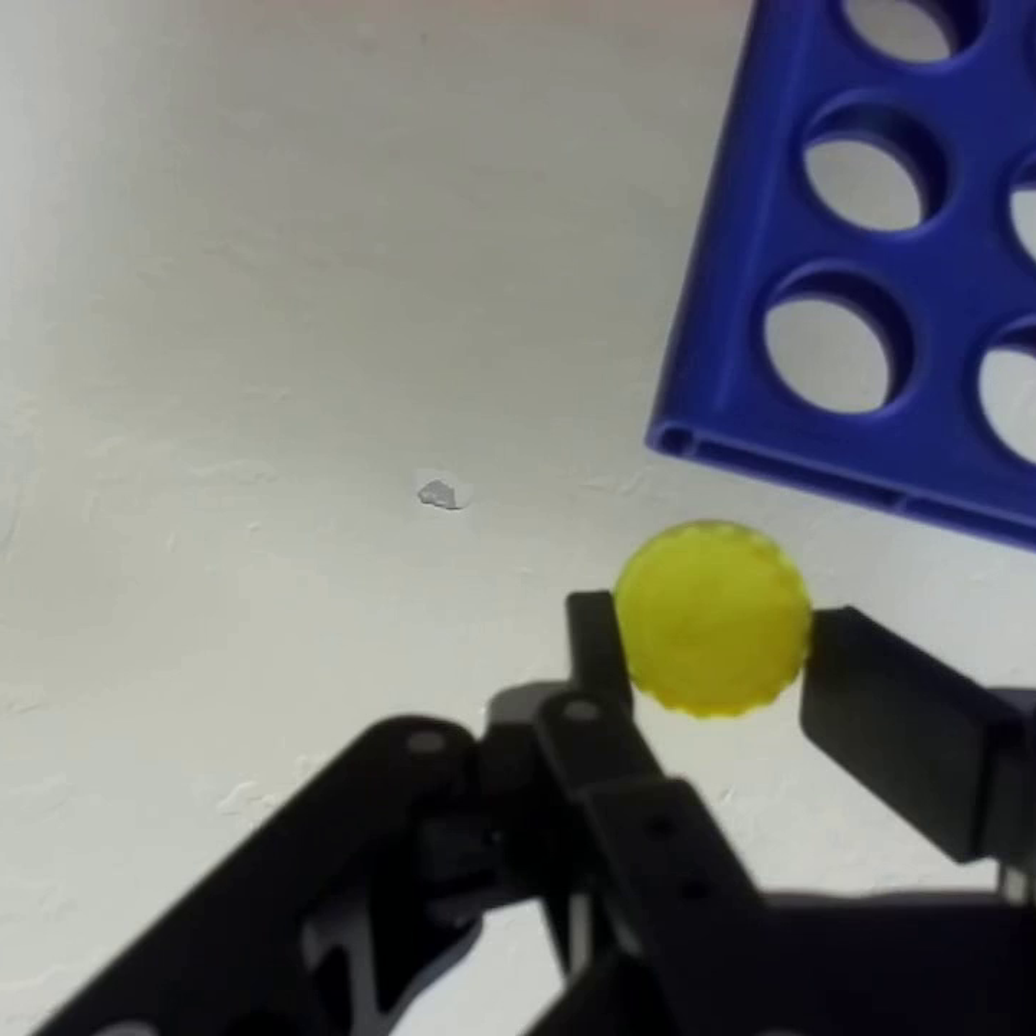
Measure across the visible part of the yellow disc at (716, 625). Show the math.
Physical size ≈ 2.9 cm
Opposite edges: (695, 523), (734, 712)
Size in the image = sqrt((734 - 695)^2 + (712 - 523)^2) = 193 px
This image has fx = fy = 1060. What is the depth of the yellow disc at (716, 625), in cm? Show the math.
Depth = focal length * physical size / size in the image = 1060 * 2.9 / 193 = 15.9 cm
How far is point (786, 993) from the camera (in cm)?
7.3
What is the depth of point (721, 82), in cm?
38.8
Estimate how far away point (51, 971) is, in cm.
30.7
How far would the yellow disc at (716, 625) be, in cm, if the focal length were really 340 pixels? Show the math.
Depth = focal length * physical size / size in the image = 340 * 2.9 / 193 = 5.1 cm
